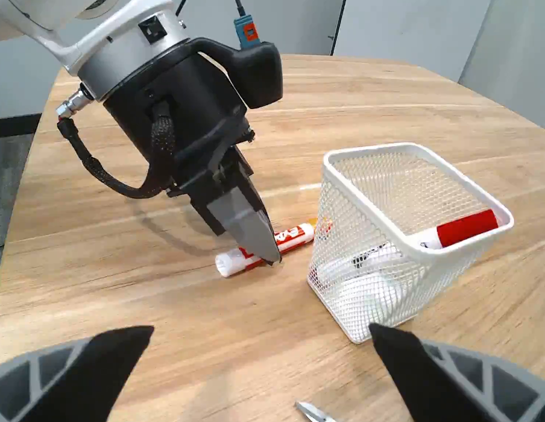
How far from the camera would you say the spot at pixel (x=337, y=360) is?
About 236 mm
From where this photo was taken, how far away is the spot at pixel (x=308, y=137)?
About 501 mm
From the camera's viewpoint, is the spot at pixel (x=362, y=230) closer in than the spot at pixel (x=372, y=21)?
Yep
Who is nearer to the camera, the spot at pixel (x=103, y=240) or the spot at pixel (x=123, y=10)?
The spot at pixel (x=123, y=10)
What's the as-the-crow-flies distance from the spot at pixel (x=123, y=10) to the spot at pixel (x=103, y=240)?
About 177 mm
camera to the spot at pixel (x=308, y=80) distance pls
About 707 mm
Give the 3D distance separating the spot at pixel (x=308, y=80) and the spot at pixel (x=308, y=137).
About 259 mm
